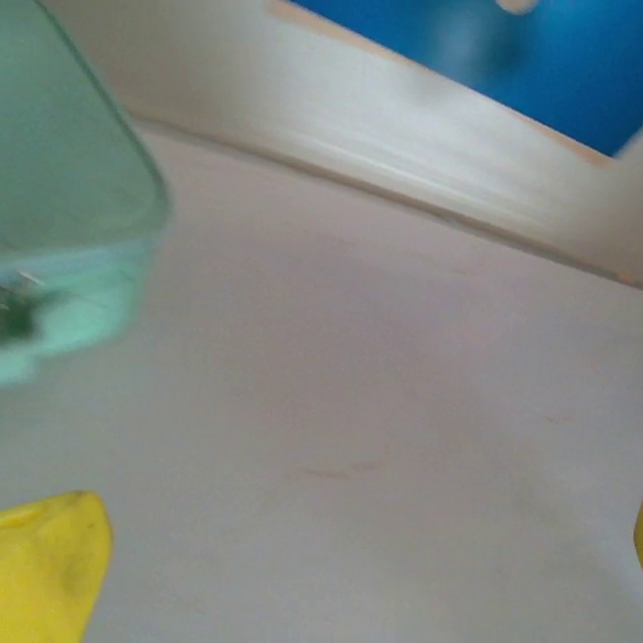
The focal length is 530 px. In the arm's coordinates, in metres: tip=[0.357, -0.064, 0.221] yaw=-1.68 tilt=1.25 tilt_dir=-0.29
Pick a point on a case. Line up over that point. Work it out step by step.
Case: pixel (27, 201)
Going straight down, the gripper lands: below the image
Offset right in the image: about -0.118 m
Offset up in the image: about 0.166 m
Image right, in the arm's axes = (cos(yaw), sin(yaw)) = (cos(-1.68), sin(-1.68)) = (-0.109, -0.994)
Image up, in the arm's axes = (-sin(yaw), cos(yaw)) = (0.994, -0.109)
Move = offset right * image right + offset up * image up = -0.118 * (-0.109, -0.994) + 0.166 * (0.994, -0.109) = (0.178, 0.099) m
Target = tip + move = (0.357, -0.064) + (0.178, 0.099) = (0.535, 0.035) m
Length of the move = sqrt(0.178^2 + 0.099^2) = 0.204 m
Already lined up (within 0.02 m)? 0.204 >= 0.02, so no
